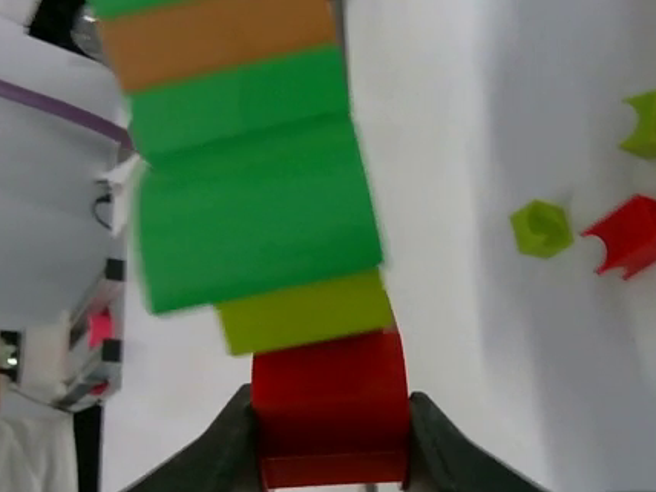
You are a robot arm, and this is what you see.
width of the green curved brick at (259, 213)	3.0 cm
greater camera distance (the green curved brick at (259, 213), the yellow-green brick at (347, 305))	the yellow-green brick
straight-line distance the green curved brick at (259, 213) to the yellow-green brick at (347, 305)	3.5 cm
